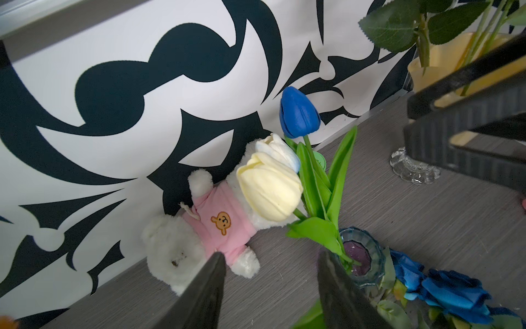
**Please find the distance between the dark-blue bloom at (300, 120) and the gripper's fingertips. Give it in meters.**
approx. 0.096 meters

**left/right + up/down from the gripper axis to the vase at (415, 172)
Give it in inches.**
right 12.4 inches, then down 4.5 inches

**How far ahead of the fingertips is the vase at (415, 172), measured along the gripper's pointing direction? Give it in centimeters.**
approx. 27.5 centimeters

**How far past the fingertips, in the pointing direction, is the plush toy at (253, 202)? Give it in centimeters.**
approx. 2.8 centimeters

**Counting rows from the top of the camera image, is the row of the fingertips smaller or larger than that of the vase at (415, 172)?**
larger

